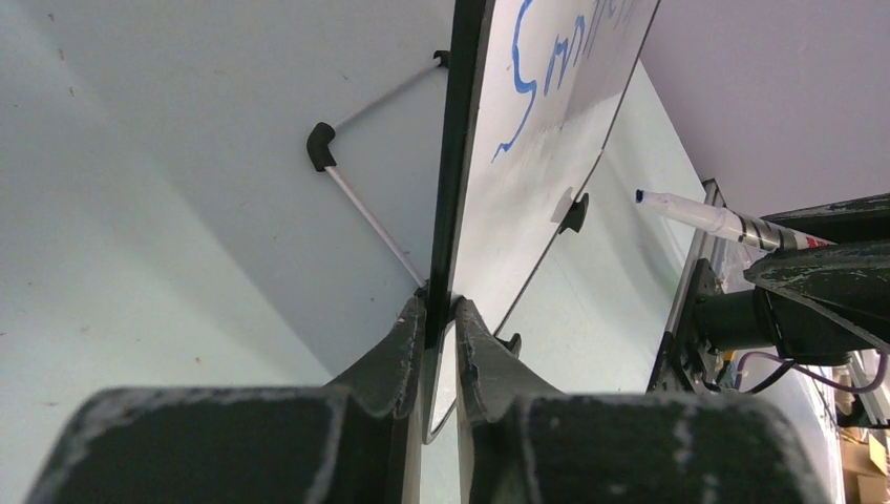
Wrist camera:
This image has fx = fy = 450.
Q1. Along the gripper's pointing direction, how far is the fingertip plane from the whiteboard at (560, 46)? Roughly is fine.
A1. ~5cm

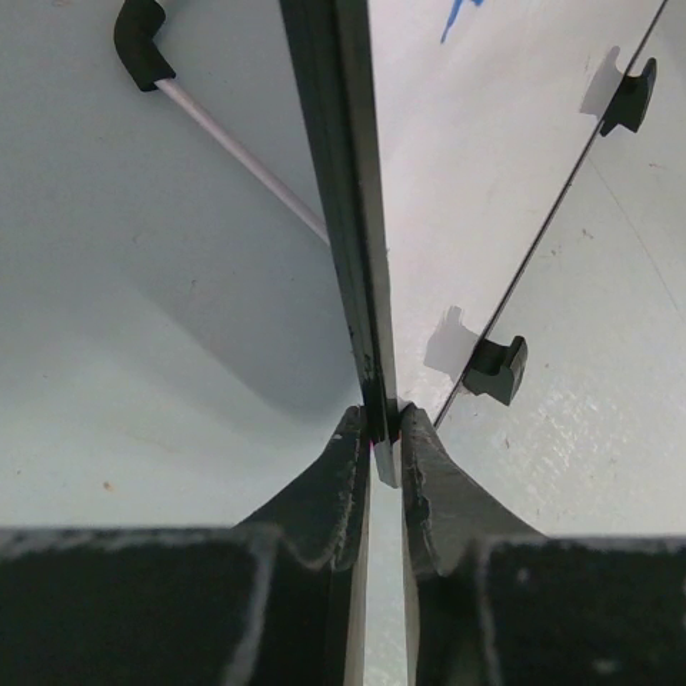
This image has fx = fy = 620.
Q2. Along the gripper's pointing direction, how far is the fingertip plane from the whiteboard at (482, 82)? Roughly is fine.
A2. ~15cm

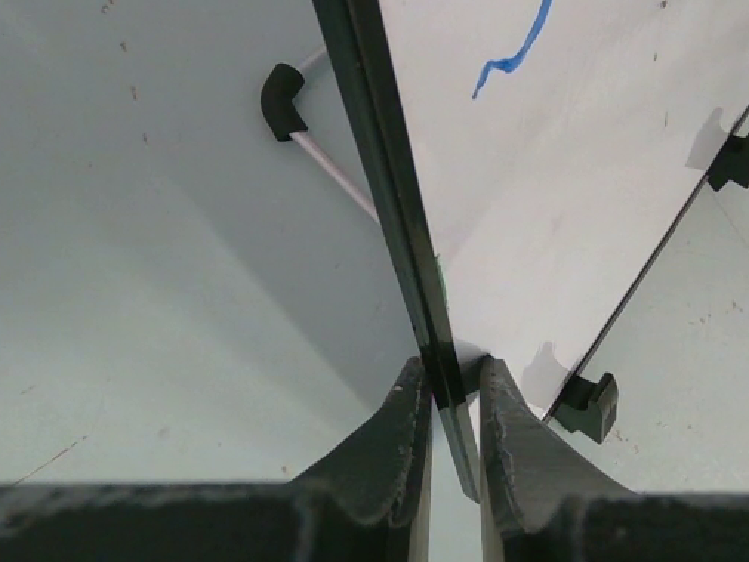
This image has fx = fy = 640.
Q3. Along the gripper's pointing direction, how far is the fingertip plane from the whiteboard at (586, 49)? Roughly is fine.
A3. ~4cm

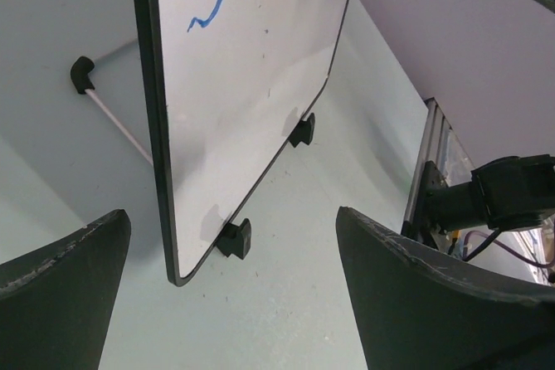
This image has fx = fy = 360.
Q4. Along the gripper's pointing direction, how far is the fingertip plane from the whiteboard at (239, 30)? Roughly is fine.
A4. ~7cm

